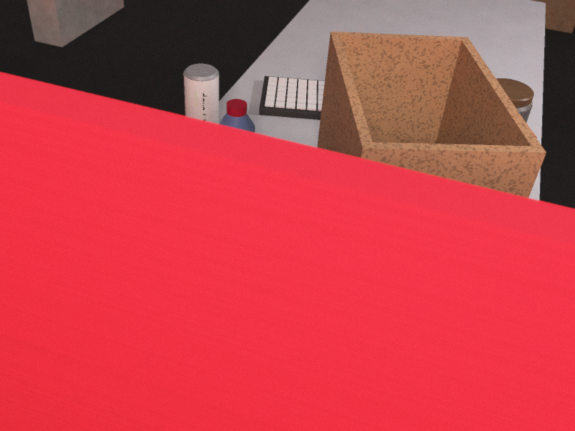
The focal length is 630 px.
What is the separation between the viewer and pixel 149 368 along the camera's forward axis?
31.6 cm

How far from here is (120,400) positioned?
1.128 feet

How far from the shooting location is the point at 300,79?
1.21 m

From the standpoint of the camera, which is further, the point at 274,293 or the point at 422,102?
the point at 422,102

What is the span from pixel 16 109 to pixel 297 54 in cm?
114.6

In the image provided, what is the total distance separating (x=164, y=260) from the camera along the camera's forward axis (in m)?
0.26

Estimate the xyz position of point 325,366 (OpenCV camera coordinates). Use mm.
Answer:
(16, 65, 270)

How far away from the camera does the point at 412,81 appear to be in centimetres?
93.6

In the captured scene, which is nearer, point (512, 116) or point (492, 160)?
point (492, 160)

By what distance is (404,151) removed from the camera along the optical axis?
0.67m

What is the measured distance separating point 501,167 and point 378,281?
50.3cm

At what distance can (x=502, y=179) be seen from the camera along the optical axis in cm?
69.8

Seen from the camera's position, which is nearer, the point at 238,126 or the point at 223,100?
the point at 238,126

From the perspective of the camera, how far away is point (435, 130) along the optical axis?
3.256ft

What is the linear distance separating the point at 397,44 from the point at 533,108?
1.497 ft

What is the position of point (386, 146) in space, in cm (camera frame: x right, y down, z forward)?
(10.4, -7.2, 66.5)

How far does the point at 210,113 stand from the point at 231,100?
76 mm
